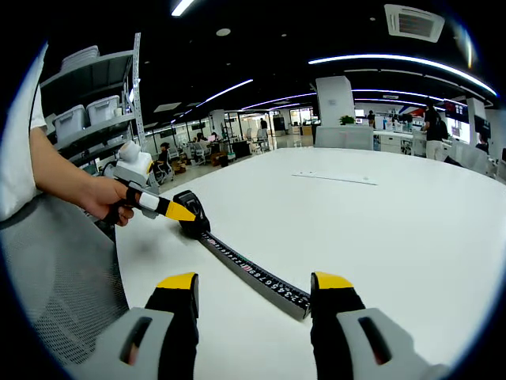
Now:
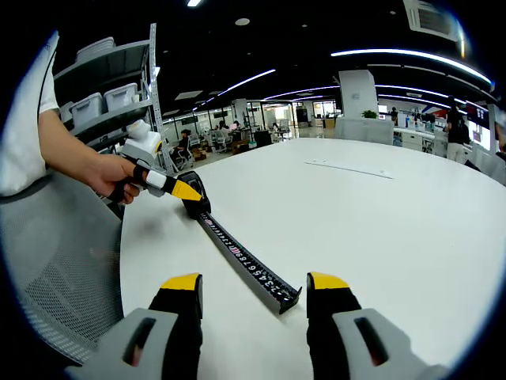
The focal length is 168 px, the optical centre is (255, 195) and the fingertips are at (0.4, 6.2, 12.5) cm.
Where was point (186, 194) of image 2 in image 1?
[181, 215]
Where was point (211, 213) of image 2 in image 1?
[211, 232]
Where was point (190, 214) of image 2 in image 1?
[190, 234]
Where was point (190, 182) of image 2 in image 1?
[189, 202]
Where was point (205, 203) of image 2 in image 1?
[205, 222]
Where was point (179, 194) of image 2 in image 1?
[173, 215]
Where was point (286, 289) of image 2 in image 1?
[304, 296]
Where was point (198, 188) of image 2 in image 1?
[197, 207]
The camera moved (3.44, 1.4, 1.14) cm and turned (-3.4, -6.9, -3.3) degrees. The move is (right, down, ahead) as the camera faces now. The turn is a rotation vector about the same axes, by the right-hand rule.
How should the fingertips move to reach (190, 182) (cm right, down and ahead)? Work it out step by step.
Match in image 1: (189, 202)
Lens distortion: small
With the camera's turn undone = (189, 202) rotated by (3.4, 6.9, 3.3) degrees = (211, 189)
Parallax in x = 211 - 190 = 21 px
Pixels from centre = 211 - 255 = -44 px
Depth = (focal length * move right - pixels from centre * move ahead) / parallax = (168 * 3.44 - (-44) * 1.14) / 21 = (577.92 - (-50.16)) / 21 = 628.08 / 21 = 29.9 cm
Right of the camera ≈ -12.2 cm
Down from the camera ≈ -2.5 cm
From the fingertips = (right, down, depth) - fingertips = (-12.2, -2.5, 29.9) - (0.4, 6.2, 12.5) = (-12.6, -8.7, 17.4) cm
Would closing now pinch that exact spot? no
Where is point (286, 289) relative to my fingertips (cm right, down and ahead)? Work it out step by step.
Match in image 1: (304, 296)
Lens distortion: too large to triangulate
Depth by eye ≈ 13.6 cm
Right of the camera ≈ 2.8 cm
Down from the camera ≈ 8.6 cm
From the fingertips = (right, down, depth) - fingertips = (2.8, 8.6, 13.6) - (0.4, 6.2, 12.5) = (2.4, 2.4, 1.1) cm
Would closing now pinch that exact spot? no
